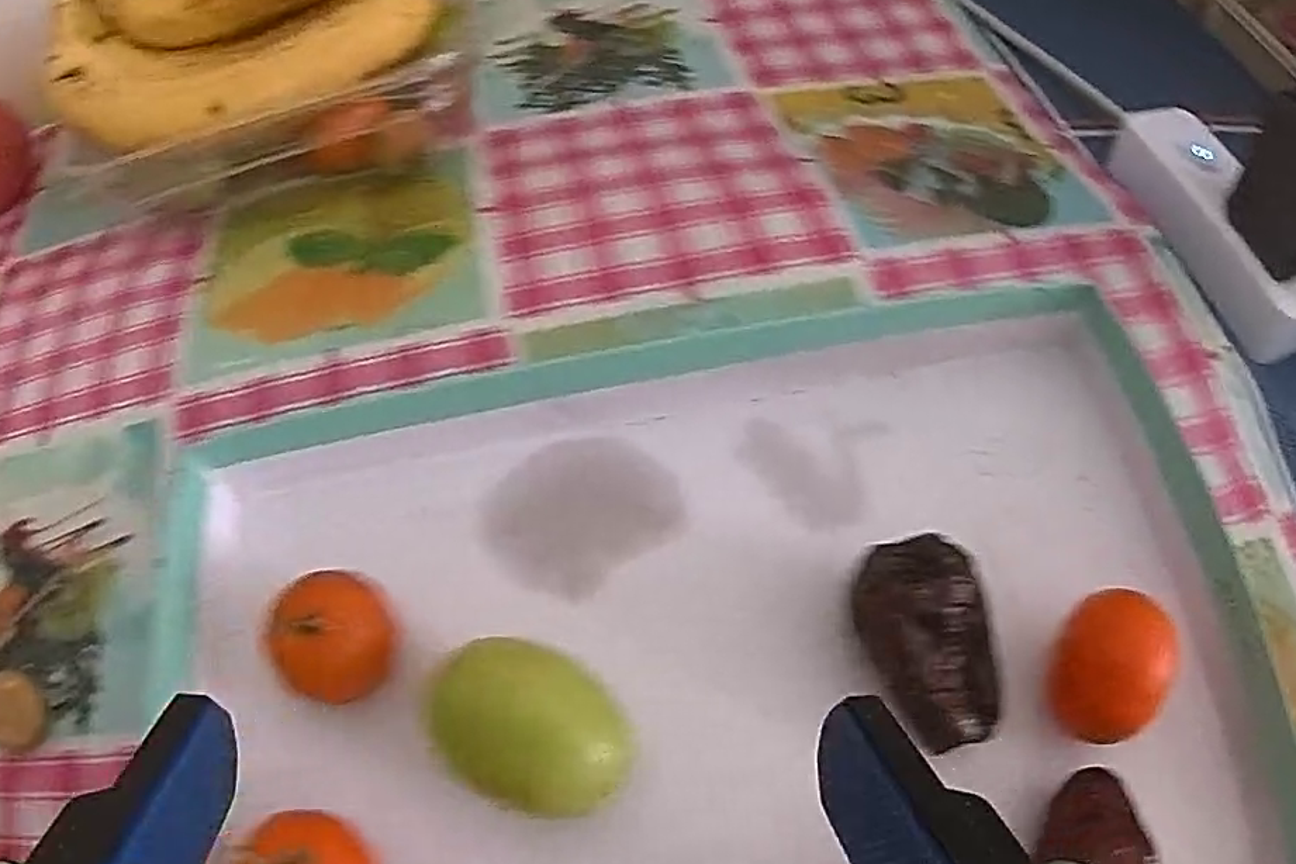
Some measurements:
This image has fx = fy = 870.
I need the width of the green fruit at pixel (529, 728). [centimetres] 5.2 cm
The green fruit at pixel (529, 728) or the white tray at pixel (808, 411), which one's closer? The green fruit
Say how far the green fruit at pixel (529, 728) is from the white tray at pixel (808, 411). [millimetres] 132 mm
